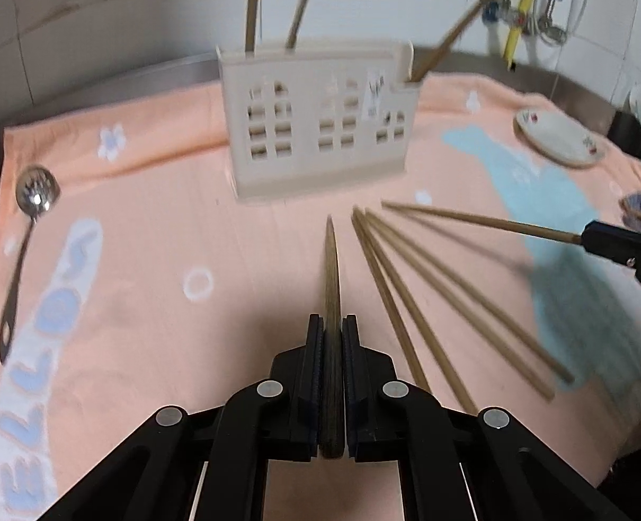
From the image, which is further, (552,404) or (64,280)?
(64,280)

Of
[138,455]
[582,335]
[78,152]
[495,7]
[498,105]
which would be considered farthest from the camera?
[498,105]

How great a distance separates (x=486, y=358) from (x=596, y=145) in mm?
521

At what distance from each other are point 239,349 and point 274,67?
207 millimetres

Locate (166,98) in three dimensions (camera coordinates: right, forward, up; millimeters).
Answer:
(-188, 326, 191)

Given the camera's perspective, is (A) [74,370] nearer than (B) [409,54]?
Yes

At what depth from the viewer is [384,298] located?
0.237 metres

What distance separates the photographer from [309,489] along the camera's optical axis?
14.8 cm

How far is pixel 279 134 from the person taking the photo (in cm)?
26.6

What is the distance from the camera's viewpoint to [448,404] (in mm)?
182

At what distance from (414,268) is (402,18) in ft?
1.246

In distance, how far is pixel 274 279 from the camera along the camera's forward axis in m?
0.248

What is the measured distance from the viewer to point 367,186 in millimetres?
333

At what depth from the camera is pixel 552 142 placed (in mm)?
447

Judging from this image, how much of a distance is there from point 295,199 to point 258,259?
0.273 feet

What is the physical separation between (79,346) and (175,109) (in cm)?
28.6

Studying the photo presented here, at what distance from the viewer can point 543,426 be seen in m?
0.164

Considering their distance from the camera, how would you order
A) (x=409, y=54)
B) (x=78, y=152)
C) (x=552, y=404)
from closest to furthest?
(x=552, y=404) < (x=409, y=54) < (x=78, y=152)

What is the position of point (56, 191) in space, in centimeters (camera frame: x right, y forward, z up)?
(-33.5, 30.6, 8.1)

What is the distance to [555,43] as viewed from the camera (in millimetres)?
384

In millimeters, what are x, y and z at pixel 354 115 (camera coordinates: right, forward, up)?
(30, 273, 130)

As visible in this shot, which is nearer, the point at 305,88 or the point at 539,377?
the point at 539,377

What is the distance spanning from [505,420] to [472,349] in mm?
162
